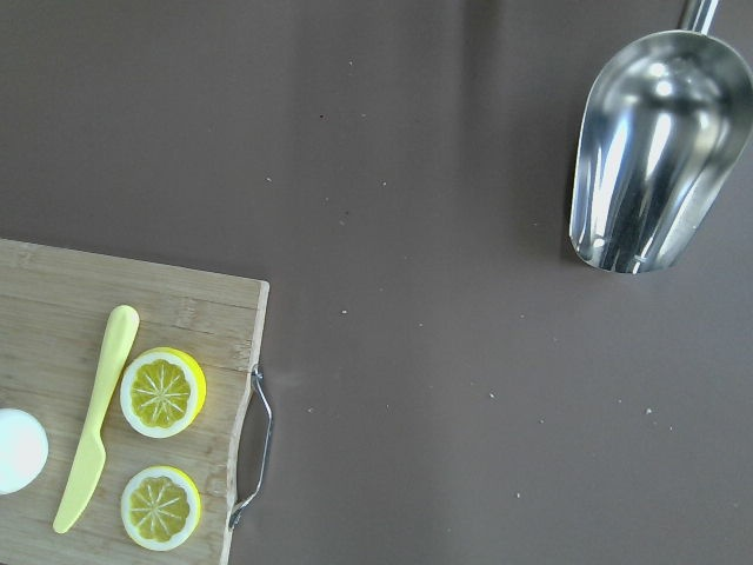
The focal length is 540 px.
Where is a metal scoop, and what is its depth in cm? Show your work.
Location: (667, 118)
Endpoints: (585, 260), (713, 37)
Size in pixels = √((713 − 585)² + (260 − 37)²) = 257 px
Real size ≈ 15.3 cm
Depth = focal length × real size / size in pixels = 540 × 15.3 / 257 = 32.1 cm
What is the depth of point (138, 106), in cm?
41.7
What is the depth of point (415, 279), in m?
0.385
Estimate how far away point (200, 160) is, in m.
0.409
